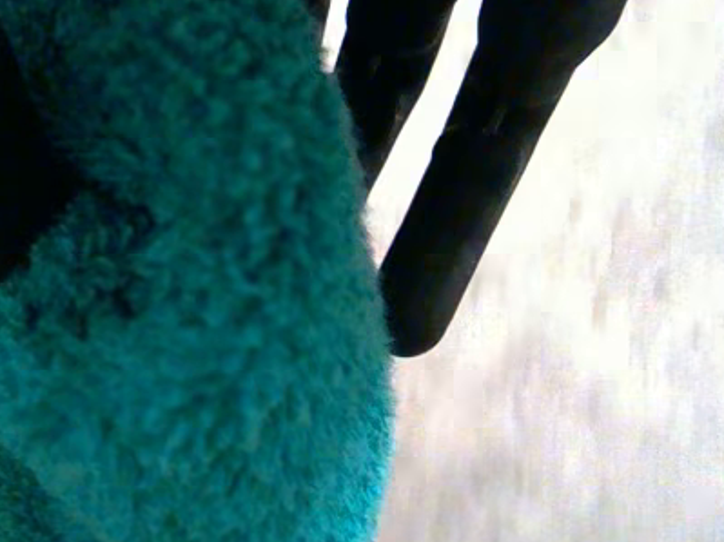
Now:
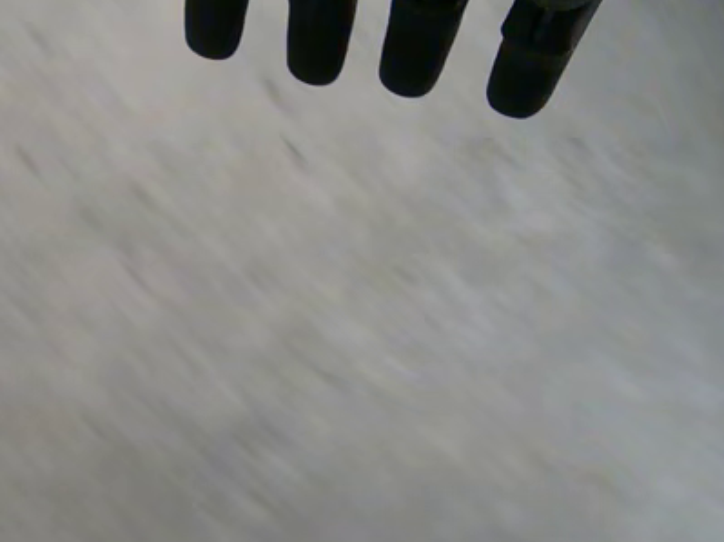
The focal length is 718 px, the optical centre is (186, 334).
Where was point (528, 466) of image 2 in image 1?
out of view
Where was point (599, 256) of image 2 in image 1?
out of view
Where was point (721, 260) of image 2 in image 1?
out of view
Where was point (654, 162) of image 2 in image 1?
out of view
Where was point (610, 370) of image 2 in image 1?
out of view
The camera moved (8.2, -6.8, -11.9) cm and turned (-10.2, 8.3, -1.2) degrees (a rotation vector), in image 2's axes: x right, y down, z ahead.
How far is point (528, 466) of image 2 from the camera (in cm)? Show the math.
Same point in image 1: out of view, so can't triangulate
Estimated depth ≈ 80.3 cm
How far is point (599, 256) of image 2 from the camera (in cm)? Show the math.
Same point in image 1: out of view, so can't triangulate
Estimated depth ≈ 86.1 cm
